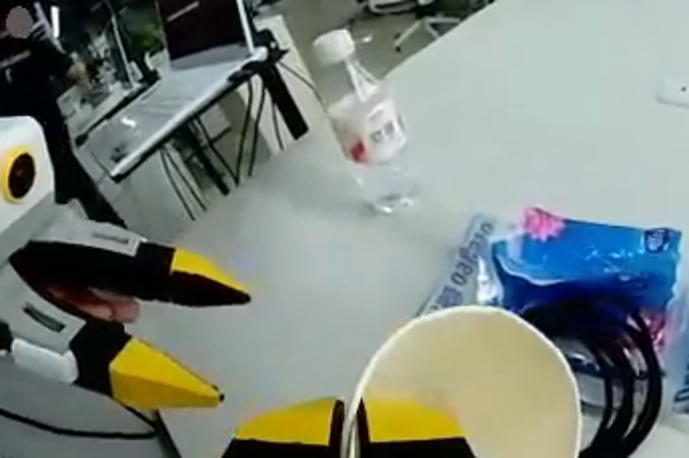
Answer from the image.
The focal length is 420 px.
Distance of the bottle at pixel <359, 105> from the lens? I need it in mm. 339 mm
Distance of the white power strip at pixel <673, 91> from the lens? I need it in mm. 362 mm
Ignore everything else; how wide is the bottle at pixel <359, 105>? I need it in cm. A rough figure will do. 6 cm
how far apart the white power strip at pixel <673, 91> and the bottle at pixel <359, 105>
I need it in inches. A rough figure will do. 15 in
